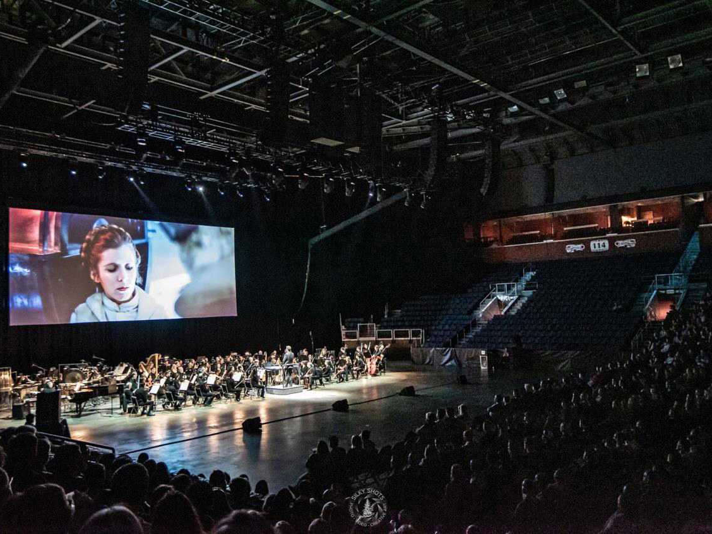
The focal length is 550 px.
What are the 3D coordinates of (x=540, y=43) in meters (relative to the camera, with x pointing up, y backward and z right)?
(4.93, -12.14, 4.08)

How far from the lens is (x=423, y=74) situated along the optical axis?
42.3 feet

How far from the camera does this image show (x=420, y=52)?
10.8 m

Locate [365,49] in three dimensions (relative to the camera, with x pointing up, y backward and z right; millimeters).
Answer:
(4170, -10608, 178)

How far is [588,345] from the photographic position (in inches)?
650

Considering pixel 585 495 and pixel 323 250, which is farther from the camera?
pixel 323 250

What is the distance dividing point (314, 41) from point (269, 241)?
11.4 metres

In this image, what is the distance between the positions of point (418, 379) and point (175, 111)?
994cm

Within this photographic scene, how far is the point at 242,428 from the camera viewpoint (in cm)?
1014

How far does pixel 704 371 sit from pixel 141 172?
523 inches

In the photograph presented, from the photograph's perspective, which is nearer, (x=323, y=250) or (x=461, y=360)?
(x=461, y=360)

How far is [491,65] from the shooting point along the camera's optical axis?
13.0m

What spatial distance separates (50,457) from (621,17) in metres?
11.9

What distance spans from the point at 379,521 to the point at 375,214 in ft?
71.5

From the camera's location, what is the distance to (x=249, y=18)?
31.9 ft

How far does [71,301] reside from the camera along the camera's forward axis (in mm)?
15054

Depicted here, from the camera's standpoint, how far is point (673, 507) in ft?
9.39

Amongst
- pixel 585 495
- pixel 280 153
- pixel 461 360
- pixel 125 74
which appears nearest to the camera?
pixel 585 495

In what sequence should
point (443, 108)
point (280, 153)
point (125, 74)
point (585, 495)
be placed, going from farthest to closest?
1. point (280, 153)
2. point (443, 108)
3. point (125, 74)
4. point (585, 495)

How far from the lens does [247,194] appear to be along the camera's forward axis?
66.6ft

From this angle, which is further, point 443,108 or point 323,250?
point 323,250

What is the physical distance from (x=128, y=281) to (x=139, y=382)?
4556 mm

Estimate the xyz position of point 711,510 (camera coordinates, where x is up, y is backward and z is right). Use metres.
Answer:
(-1.34, -3.00, 1.96)
